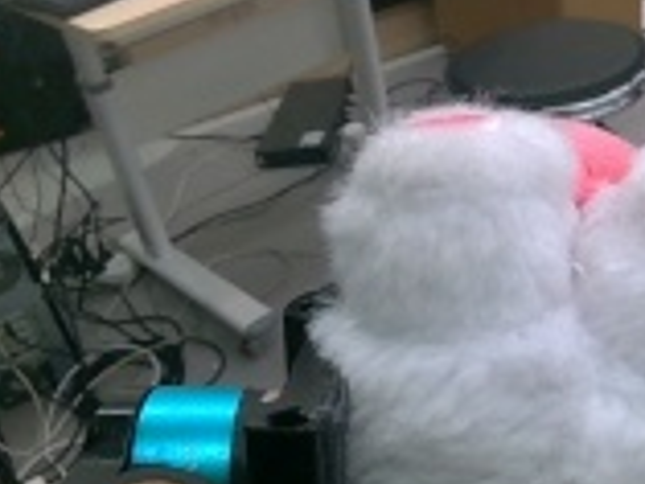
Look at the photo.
what depth is the point at (162, 244) at
(in feet) Leave out the unit. 6.0
From the camera, how far is the point at (429, 326)? (in feet) Leave out the unit. 0.3
How far apart, point to point, are the point at (88, 293) and the point at (388, 59)? (in feet) Leave out the unit. 3.9
distance from the point at (244, 137) to the point at (437, 321)? (in feet) Leave out the unit. 7.8
Could you check which is nearer to the camera, the point at (388, 59) or the point at (88, 293)? point at (88, 293)
I want to know how far the point at (404, 51) is from the camera. (in feet) Leave out the unit. 8.7
How far apart, point to point, are the point at (162, 244) and the point at (404, 51)? (in feet) Leave out the unit. 3.8
